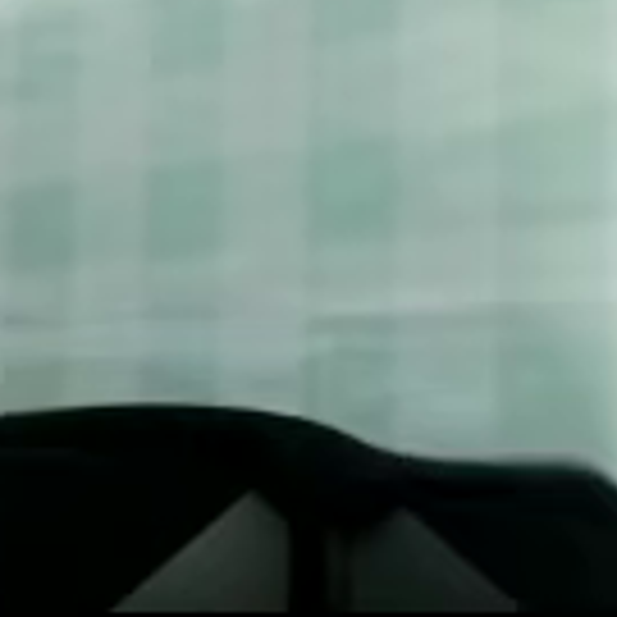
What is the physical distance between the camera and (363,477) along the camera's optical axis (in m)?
0.379

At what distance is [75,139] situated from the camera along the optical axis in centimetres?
45.1

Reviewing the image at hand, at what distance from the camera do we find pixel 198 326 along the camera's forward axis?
417mm

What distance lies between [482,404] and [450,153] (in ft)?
0.300

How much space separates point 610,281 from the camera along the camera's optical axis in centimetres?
35.1

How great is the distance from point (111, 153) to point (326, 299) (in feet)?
0.394

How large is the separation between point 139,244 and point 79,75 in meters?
0.082

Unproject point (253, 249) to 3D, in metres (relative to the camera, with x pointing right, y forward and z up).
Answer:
(-0.021, 0.409, 0.023)

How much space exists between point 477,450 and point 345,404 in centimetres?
5.2

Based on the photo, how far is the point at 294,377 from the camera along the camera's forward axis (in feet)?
1.304

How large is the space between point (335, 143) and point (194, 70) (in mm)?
73

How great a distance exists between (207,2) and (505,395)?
200mm

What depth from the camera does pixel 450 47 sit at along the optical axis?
383mm

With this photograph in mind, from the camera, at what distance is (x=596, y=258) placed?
0.354 m

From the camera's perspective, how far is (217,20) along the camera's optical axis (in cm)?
42.4

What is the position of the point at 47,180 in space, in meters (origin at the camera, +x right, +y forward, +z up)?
(-0.114, 0.457, 0.056)

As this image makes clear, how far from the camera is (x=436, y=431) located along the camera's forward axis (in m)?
0.372

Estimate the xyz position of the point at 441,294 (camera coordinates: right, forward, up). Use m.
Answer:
(0.048, 0.376, 0.005)
